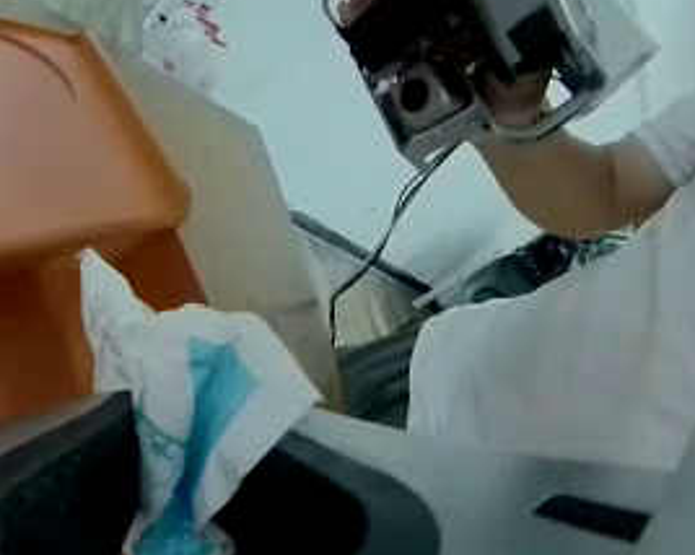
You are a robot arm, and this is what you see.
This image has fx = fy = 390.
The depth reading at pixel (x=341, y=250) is 2.5 m.
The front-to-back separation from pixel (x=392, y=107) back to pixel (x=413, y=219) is 2.5 m.
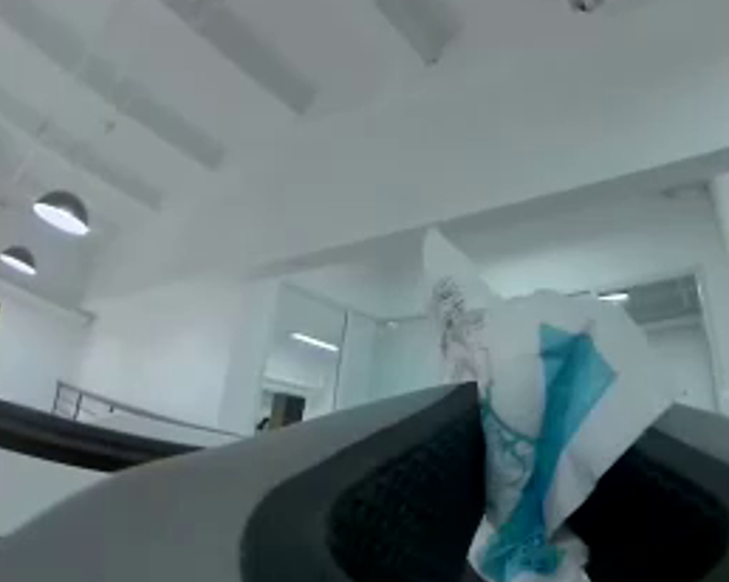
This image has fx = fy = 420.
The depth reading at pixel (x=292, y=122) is 4.3 m.
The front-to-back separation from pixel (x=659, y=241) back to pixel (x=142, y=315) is 2.2 m.
